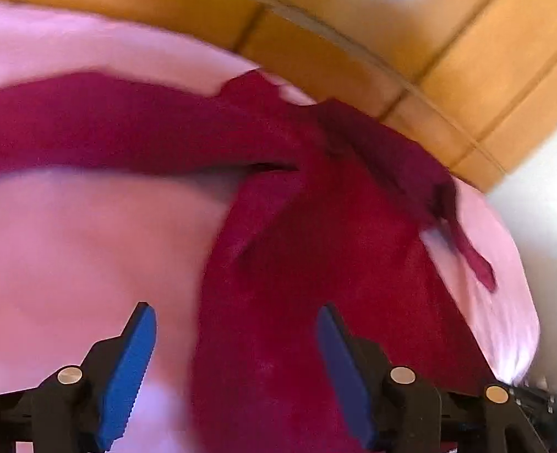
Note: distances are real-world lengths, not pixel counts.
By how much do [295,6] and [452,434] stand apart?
62.4 centimetres

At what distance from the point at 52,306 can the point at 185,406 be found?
101mm

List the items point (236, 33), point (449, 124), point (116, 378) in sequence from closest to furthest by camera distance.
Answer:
point (116, 378), point (236, 33), point (449, 124)

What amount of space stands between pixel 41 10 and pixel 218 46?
0.320 meters

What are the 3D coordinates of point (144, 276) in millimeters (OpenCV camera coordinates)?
(-91, 35, 215)

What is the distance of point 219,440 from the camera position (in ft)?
0.563

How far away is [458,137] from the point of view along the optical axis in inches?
35.67

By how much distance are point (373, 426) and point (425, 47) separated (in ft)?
2.550

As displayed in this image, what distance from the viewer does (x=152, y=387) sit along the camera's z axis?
17.5 cm

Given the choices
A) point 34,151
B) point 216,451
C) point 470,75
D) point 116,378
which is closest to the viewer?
point 116,378

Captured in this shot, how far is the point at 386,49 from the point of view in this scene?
0.621 meters

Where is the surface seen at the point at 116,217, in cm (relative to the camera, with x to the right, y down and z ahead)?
(-11.8, -0.7, 22.8)

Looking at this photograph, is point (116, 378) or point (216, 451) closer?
point (116, 378)

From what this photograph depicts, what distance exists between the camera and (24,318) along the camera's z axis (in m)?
0.149

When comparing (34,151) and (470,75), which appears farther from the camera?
(470,75)

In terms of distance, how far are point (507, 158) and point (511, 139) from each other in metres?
0.113

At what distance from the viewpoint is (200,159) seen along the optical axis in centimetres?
28.8

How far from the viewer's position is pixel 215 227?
275mm

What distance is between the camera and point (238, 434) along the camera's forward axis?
17.5cm

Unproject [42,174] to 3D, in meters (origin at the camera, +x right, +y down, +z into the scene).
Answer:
(-0.175, -0.039, 0.206)

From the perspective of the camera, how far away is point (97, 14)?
16.31 inches

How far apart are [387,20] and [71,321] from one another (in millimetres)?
701

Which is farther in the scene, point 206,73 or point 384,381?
point 206,73
